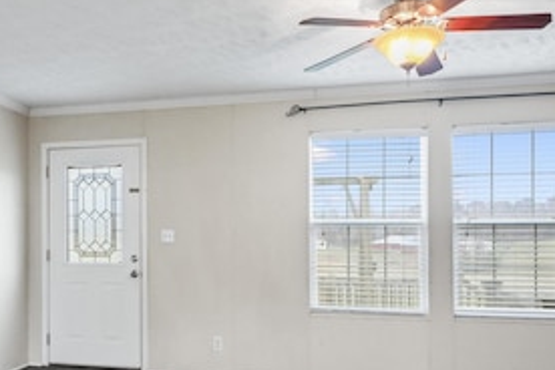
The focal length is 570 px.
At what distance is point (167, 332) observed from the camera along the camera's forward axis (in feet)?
17.5

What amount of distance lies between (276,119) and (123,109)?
1469 millimetres

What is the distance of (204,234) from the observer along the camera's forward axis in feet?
17.8

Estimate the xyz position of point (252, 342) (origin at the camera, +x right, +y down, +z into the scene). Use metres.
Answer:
(-0.25, 1.47, 5.29)

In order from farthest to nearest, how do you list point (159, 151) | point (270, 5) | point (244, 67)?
point (159, 151) > point (244, 67) > point (270, 5)

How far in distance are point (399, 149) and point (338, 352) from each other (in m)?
1.86

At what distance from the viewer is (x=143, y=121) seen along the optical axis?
5.53 metres

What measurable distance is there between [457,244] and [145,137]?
292cm

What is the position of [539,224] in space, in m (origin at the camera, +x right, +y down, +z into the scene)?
(2.06, 0.36, 5.32)

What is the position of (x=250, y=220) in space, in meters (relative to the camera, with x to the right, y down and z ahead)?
(-0.28, 0.34, 5.40)

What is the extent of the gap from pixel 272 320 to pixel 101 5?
3189 millimetres

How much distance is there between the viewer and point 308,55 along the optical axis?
4.46m

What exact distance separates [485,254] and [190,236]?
2521 mm

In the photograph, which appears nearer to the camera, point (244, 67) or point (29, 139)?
point (244, 67)

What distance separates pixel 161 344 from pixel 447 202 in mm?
2828

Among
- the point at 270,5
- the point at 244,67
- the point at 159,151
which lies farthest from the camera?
the point at 159,151

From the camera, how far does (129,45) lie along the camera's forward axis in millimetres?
3996

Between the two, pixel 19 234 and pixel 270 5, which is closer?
pixel 270 5

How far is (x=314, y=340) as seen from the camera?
5.27 meters

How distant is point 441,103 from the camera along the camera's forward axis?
17.8 feet

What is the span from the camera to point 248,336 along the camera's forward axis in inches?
209

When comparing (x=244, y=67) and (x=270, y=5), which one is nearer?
(x=270, y=5)

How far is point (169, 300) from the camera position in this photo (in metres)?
5.36
